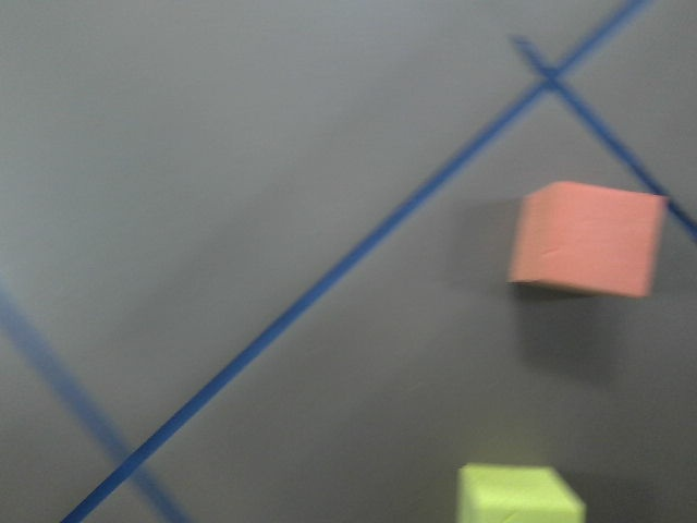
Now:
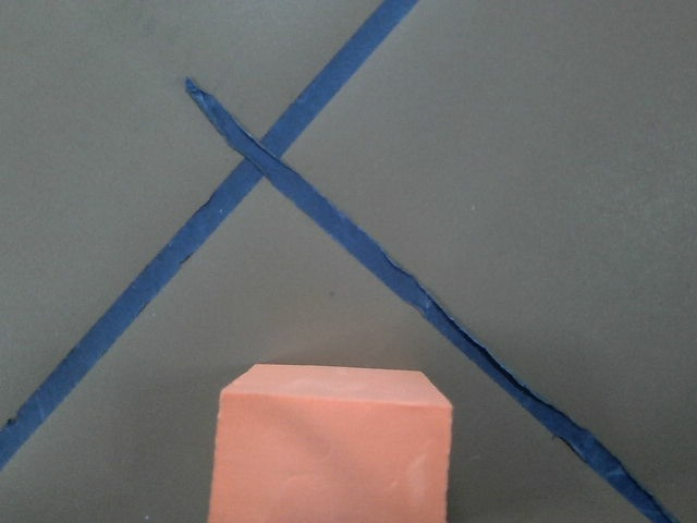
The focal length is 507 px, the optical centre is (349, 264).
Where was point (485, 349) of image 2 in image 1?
out of view
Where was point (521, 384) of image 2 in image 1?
out of view
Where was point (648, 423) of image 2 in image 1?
out of view
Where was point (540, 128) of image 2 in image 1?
out of view
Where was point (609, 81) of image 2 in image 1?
out of view
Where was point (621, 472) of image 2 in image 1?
out of view
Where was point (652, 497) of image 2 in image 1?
out of view
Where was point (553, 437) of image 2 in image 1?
out of view
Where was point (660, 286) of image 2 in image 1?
out of view
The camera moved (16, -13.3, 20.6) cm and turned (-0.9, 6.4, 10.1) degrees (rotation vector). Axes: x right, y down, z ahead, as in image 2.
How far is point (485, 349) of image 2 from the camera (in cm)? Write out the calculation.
In image 1: out of view, so can't triangulate
Estimated depth ≈ 18.9 cm
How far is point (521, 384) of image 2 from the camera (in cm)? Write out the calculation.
In image 1: out of view, so can't triangulate
Estimated depth ≈ 18.9 cm
